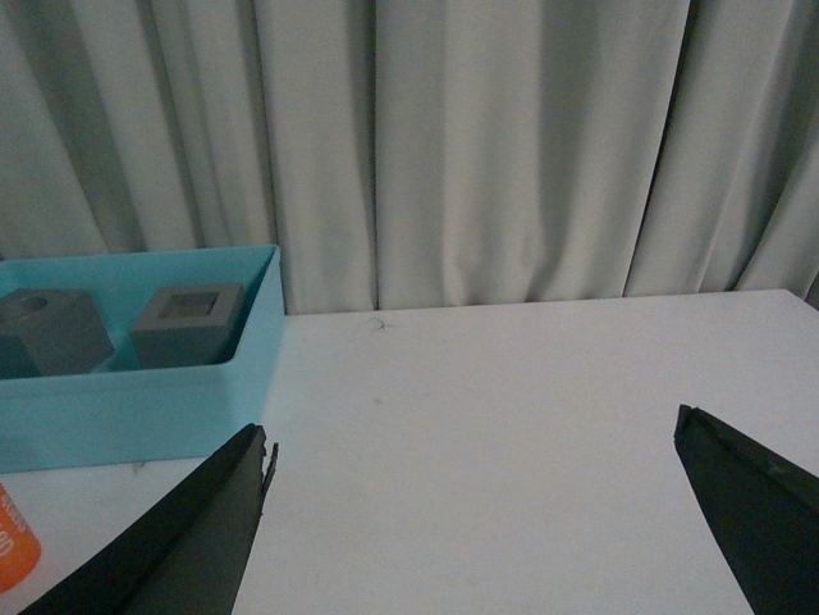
**Question:** Relative to my gripper, is the square-recess cube at pixel (186, 326) on the left or the right?
**Answer:** left

**Question:** how far sideways is the orange cylinder from the tool tip
Give it in centimetres. Round it.
**Answer:** 28 cm to the left

**Question:** Determine the axial distance between the fingertips and the blue box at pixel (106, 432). Give it in centimetres. Round it.
**Answer:** 24 cm

**Question:** Find the left/right offset of the blue box relative to the tips of the gripper. Give it in centimetres. Round it.
**Answer:** 26 cm to the left

**Question:** Approach-axis distance from fingertips to the orange cylinder, please. Give it in centimetres. Round it.
**Answer:** 14 cm

**Question:** Vertically, in the gripper's view, how far is the blue box from the jaws' center line (centimetres)? Round it.
**Answer:** 23 cm down

